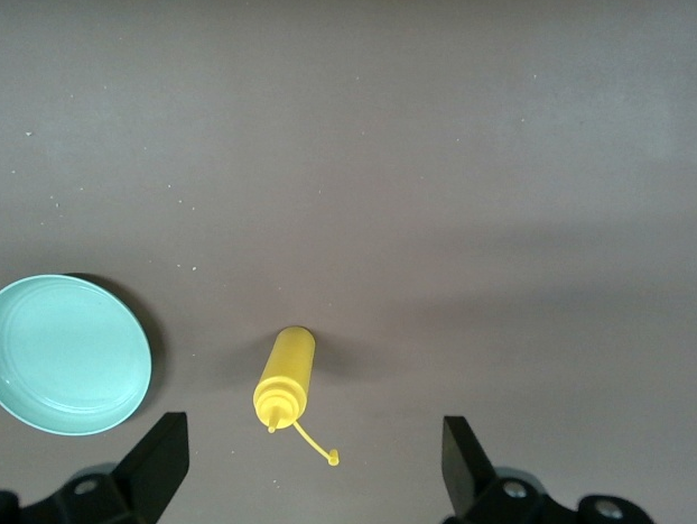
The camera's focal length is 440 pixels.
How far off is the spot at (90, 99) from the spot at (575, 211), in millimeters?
Approximately 542 millimeters.
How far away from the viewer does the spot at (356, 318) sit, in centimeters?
Close to 50.9 centimeters.
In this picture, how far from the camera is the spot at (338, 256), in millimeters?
It's 494 millimeters away.
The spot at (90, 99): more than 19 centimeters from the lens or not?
yep
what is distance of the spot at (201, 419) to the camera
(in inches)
Close to 21.1 inches.
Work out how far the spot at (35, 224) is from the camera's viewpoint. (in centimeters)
48.4 centimeters or so.
